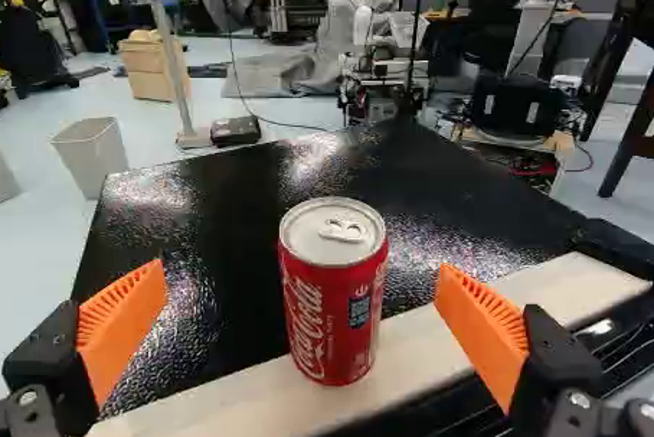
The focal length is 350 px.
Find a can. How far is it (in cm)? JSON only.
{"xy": [333, 247], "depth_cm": 16.6}
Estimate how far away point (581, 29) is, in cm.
253.5
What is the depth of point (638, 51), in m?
2.90
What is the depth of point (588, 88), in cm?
203.1
